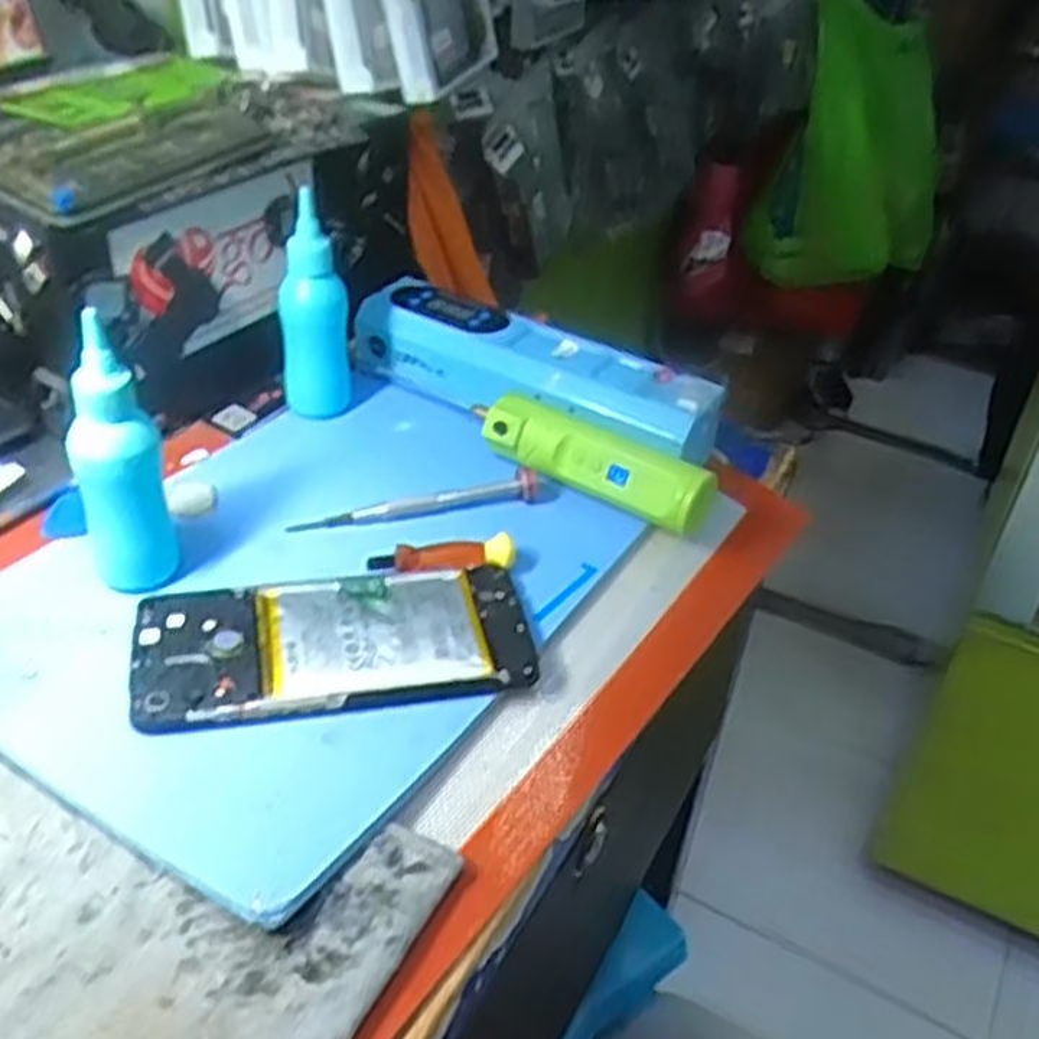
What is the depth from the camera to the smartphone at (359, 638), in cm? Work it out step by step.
Opposite edges: (130, 667), (531, 622)
True span across the view: about 16.7 cm
Span in the image = sqrt((531 - 130)^2 + (667 - 622)^2) = 404 px
Focal length: about 1030 px
Depth = focal length * true span / span in the image = 1030 * 16.7 / 404 = 42.6 cm
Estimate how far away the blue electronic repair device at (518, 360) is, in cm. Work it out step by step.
Opposite edges: (355, 317), (715, 436)
True span across the view: about 20.9 cm
Span in the image = sqrt((715 - 355)^2 + (436 - 317)^2) = 379 px
Depth = focal length * true span / span in the image = 1030 * 20.9 / 379 = 56.8 cm
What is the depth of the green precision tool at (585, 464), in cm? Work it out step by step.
Opposite edges: (484, 418), (707, 508)
True span across the view: about 12.1 cm
Span in the image = sqrt((707 - 484)^2 + (508 - 418)^2) = 240 px
Depth = focal length * true span / span in the image = 1030 * 12.1 / 240 = 51.9 cm
